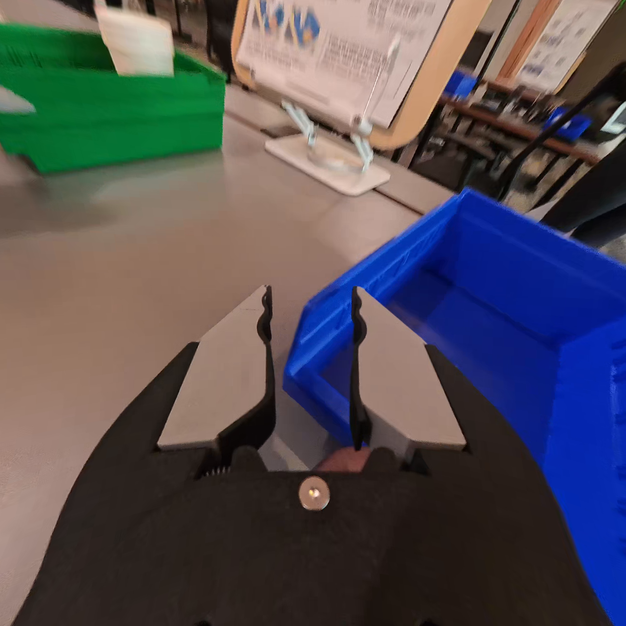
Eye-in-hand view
Looking at this photo, what's the depth of the blue bin at (x=508, y=305), in cm? Roughly is fine.
32

depth check: the point at (x=411, y=149) vs the white stand at (x=325, y=169), which is farther
point at (x=411, y=149)

What is the depth separation between the point at (x=103, y=417) and the point at (x=521, y=130), the farther of the two, in cm? Roughly is fine.
143

